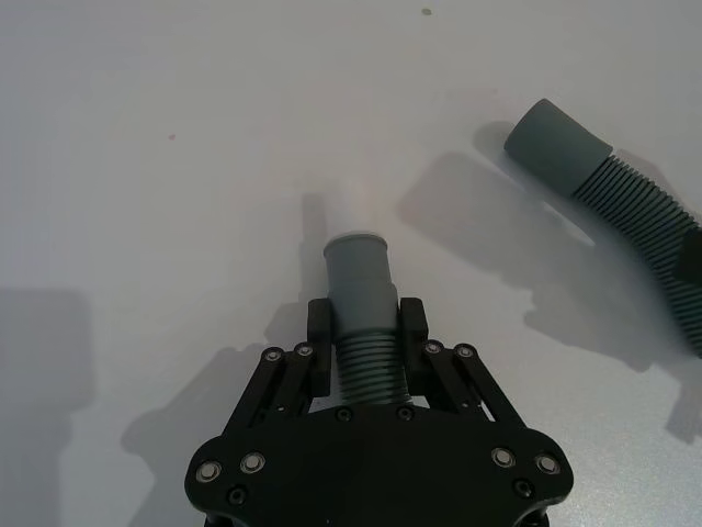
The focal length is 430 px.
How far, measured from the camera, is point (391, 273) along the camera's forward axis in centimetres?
17.9

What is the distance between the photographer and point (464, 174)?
0.206 metres

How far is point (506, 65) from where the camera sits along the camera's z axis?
0.238 m

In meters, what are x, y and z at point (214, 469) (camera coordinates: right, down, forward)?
(-0.031, 0.047, 0.099)

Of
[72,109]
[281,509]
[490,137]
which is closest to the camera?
[281,509]

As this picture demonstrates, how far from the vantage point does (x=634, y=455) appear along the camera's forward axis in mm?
173

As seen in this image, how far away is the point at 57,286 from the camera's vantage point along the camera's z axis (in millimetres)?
151

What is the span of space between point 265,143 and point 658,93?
0.235 metres

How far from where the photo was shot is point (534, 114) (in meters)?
0.202

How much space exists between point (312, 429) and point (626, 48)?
0.296 m

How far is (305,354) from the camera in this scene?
14.9 cm

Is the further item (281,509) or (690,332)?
(690,332)

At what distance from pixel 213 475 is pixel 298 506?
2.1 cm

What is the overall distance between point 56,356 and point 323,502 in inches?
4.21

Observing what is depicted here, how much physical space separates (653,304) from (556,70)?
139 mm

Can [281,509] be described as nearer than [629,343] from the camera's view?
Yes

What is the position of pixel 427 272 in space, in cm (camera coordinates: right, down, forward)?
(3.2, 0.3, 18.2)

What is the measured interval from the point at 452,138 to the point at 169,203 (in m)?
0.134

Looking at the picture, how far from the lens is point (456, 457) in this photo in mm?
101

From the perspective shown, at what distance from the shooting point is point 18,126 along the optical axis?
0.559 feet

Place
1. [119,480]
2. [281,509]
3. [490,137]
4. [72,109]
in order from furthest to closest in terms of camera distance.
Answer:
[490,137] > [72,109] > [119,480] > [281,509]

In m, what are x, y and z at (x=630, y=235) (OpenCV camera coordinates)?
(0.133, -0.014, 0.203)
